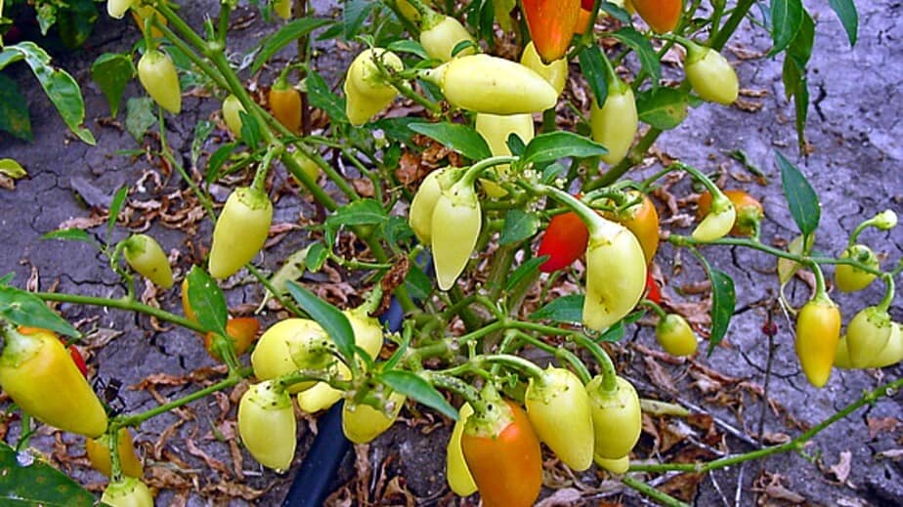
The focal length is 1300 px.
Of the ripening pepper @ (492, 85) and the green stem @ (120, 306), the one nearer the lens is the ripening pepper.
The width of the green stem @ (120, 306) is 0.4 cm.
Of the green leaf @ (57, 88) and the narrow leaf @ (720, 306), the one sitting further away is the narrow leaf.
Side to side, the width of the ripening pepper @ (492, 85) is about 2.0 cm.
